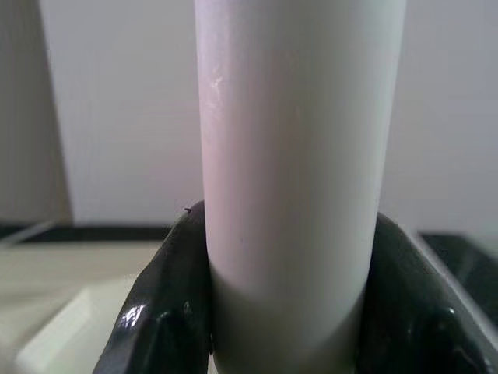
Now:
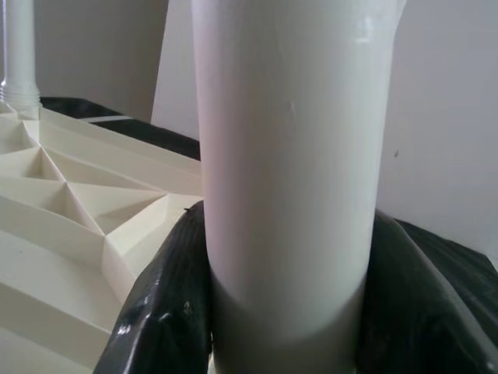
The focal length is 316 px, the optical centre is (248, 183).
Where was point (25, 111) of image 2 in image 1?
out of view
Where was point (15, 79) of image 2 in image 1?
out of view
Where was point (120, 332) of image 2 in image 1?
on the gripper
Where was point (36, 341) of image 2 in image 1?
out of view
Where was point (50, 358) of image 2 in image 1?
out of view
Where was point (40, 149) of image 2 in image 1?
out of view
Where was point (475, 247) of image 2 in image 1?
hidden
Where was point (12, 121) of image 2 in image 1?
out of view
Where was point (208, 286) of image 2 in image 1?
on the gripper
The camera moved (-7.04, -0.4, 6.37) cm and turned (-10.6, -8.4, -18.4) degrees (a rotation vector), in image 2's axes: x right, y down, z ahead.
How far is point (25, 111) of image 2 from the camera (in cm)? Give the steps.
Match in image 1: out of view, so can't triangulate
Estimated depth: about 45.5 cm
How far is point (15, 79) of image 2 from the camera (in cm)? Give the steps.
Match in image 1: out of view, so can't triangulate
Estimated depth: about 46.0 cm
